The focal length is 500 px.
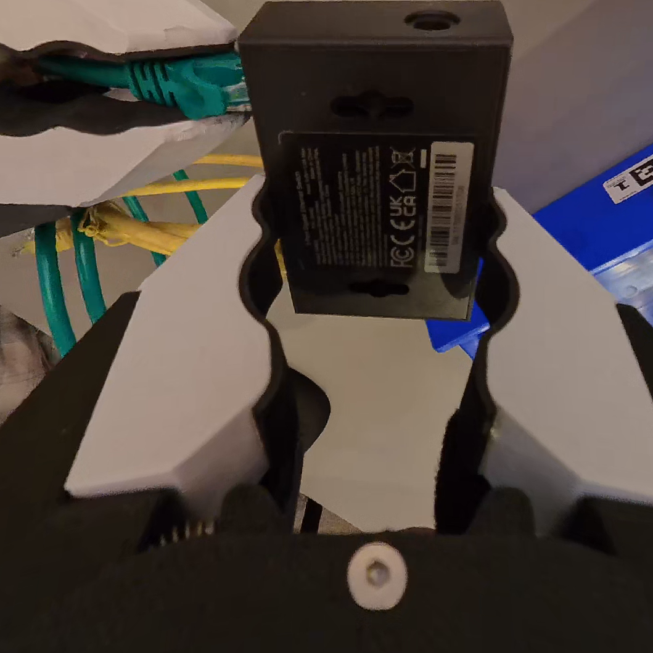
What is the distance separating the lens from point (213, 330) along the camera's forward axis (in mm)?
88

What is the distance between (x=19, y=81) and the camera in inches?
5.81

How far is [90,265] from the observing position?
16.9 centimetres

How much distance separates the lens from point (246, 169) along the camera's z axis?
0.333 metres

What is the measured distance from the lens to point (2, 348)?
19.93 inches

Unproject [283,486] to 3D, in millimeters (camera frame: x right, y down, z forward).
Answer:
(-33, 133, 474)

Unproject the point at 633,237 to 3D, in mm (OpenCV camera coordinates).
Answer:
(145, -42, 216)

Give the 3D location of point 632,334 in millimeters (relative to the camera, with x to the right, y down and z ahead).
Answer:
(52, 1, 81)

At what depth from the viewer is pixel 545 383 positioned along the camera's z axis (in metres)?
0.075

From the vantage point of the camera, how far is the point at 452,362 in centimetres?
41.3

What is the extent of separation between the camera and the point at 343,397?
1.536ft

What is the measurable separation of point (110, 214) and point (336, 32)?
3.89 inches

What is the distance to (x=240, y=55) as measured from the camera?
95 mm
